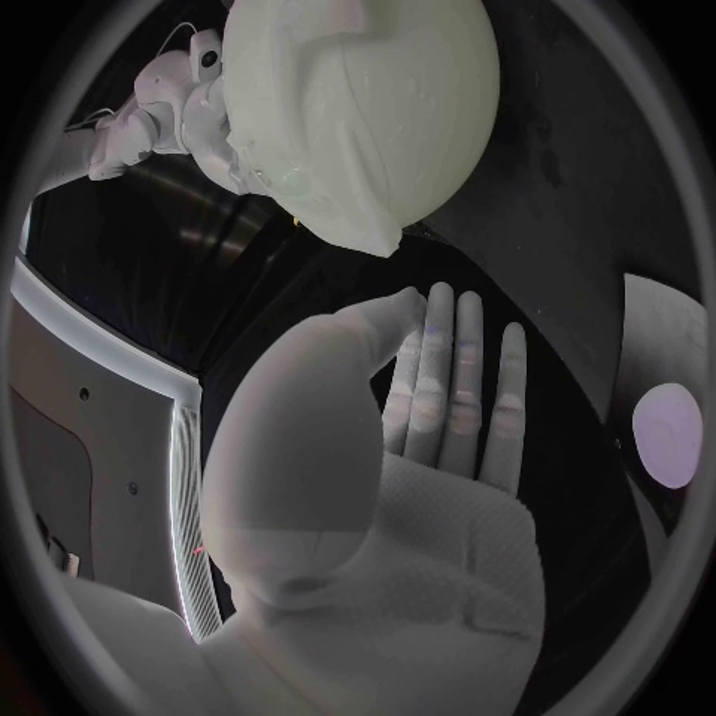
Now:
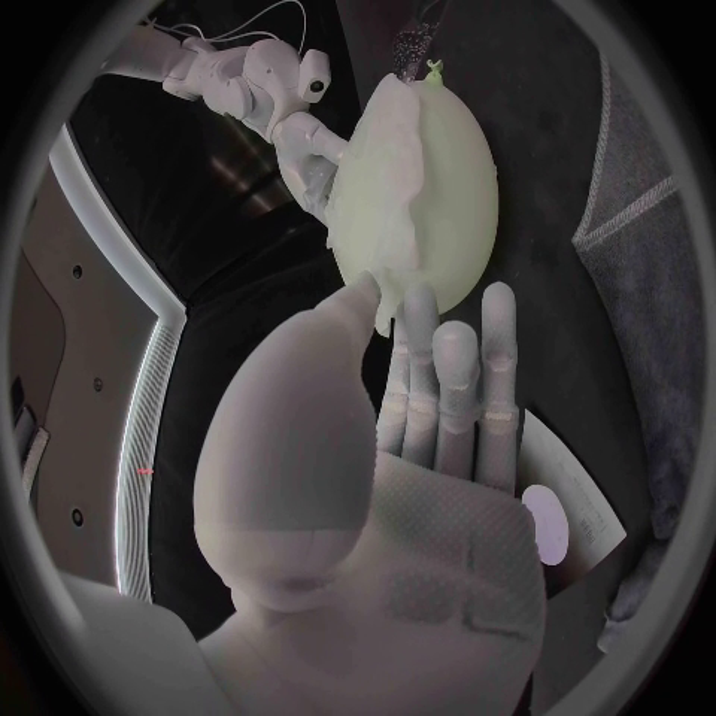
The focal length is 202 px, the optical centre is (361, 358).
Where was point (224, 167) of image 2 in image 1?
[188, 233]
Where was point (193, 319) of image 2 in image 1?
[207, 386]
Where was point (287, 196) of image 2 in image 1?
[255, 228]
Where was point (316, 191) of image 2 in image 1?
[238, 160]
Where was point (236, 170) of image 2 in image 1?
[199, 229]
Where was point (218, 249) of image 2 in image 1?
[209, 312]
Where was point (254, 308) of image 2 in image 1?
[258, 349]
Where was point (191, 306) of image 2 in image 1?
[203, 375]
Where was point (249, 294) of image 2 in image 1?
[250, 338]
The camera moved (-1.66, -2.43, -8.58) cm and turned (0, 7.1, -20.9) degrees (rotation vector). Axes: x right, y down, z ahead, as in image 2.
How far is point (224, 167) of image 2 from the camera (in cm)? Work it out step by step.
Same point in image 1: (188, 233)
Lens distortion: too large to triangulate
Depth ≈ 65.0 cm
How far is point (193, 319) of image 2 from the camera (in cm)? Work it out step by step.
Same point in image 1: (207, 386)
Lens distortion: too large to triangulate
Depth ≈ 101.0 cm
